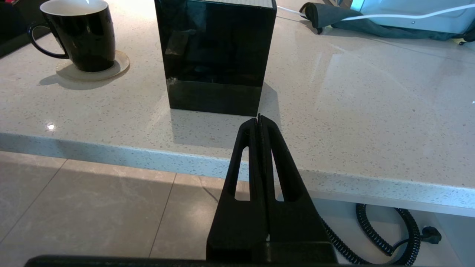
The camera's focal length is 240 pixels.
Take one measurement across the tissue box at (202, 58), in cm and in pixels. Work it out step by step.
Actual size ≈ 12.4 cm
Opposite edges: (163, 58), (267, 58)
Size in the image = 267 − 163 = 104 px
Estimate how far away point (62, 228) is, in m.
1.050
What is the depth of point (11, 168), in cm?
123.5
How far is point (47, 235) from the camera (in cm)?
102.7
